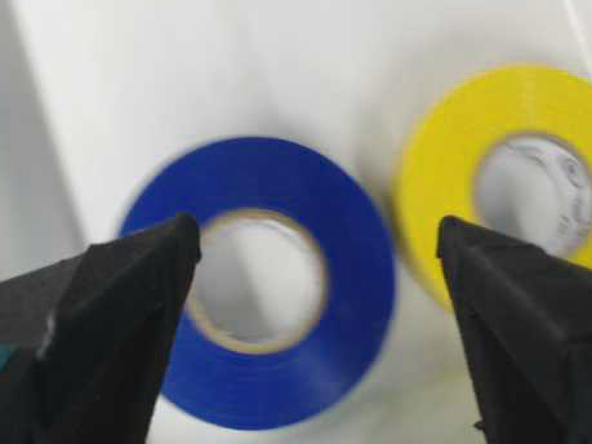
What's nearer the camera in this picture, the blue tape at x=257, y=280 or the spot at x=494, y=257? The spot at x=494, y=257
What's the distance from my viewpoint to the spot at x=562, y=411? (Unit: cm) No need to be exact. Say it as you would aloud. Ten centimetres
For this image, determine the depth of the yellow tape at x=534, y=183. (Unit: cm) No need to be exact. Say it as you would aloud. Twenty-four centimetres
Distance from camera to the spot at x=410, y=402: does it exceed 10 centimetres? Yep
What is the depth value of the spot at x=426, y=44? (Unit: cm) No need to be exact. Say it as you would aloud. Twenty-five centimetres
